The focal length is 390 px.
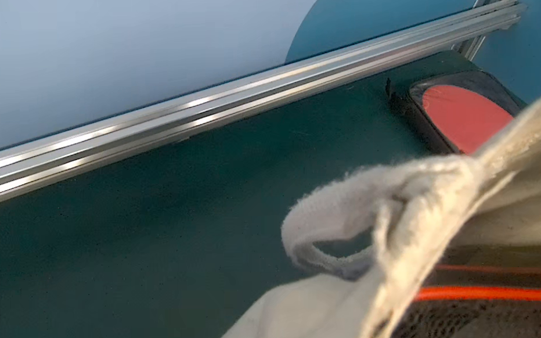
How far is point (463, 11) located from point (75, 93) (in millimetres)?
583

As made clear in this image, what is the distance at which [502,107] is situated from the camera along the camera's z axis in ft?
1.89

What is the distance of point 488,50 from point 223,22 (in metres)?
0.53

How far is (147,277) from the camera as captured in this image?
1.210 ft

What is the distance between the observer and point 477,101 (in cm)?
57.2

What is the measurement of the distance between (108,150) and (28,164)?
0.07 metres

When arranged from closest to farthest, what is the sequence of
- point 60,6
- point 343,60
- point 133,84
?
point 60,6 < point 133,84 < point 343,60

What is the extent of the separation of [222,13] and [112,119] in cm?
15.8

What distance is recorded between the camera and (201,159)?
1.488 feet

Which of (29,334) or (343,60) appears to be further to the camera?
(343,60)

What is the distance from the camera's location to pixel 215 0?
0.39 metres

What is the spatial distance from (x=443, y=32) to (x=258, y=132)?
13.00 inches

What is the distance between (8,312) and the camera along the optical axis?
33.1 cm

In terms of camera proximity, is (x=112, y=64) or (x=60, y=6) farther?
(x=112, y=64)

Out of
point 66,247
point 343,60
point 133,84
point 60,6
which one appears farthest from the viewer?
point 343,60

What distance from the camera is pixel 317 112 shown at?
1.750 ft

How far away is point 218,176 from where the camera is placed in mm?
446

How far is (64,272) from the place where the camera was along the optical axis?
0.36 metres

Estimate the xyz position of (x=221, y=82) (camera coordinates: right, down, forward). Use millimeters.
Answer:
(-62, -99, 473)

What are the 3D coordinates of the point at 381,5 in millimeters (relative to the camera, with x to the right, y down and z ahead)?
(152, -212, 533)

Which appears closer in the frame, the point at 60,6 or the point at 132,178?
the point at 60,6

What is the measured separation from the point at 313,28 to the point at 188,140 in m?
0.21

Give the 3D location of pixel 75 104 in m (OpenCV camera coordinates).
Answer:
(-0.202, -0.062, 0.389)
